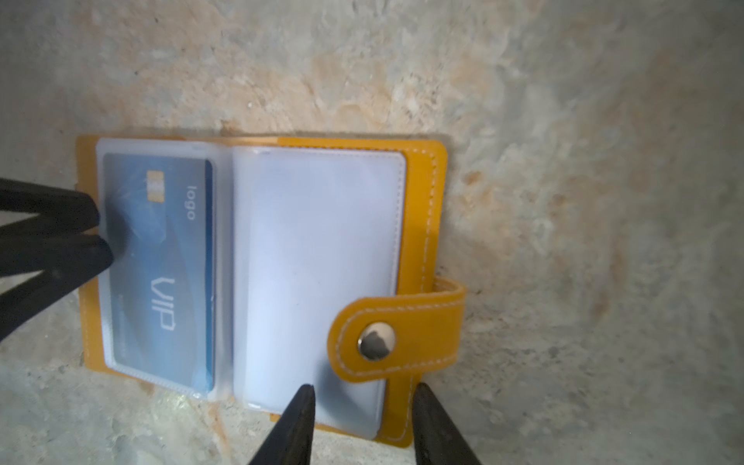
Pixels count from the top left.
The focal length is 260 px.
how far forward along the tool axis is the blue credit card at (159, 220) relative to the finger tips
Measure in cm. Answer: ~3.5cm
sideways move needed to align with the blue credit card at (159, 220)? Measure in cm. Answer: left by 7.6cm
